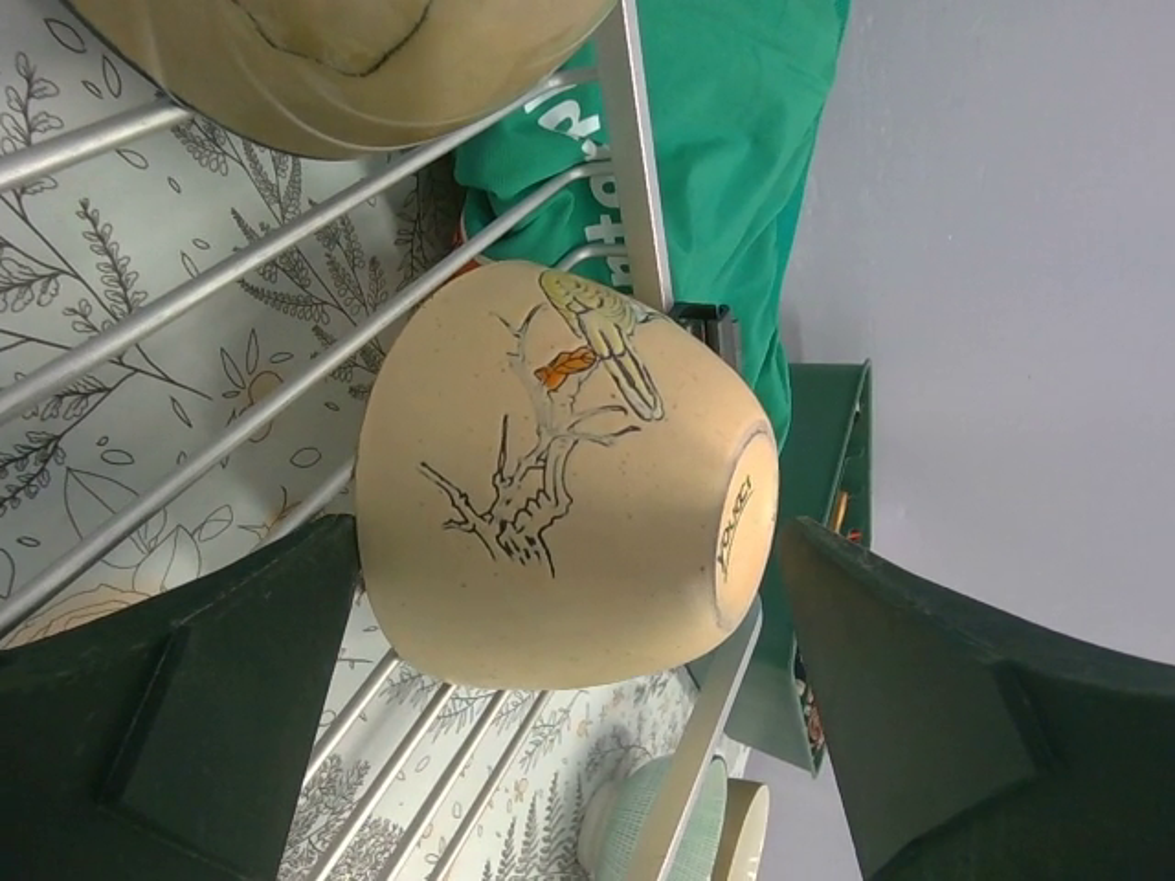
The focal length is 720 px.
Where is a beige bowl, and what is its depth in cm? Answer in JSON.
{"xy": [570, 472], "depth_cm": 13.4}
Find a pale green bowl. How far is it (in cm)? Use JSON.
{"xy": [617, 808], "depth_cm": 36.9}
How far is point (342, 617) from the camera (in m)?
0.141
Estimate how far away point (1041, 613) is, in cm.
74.2
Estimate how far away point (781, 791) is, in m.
0.770
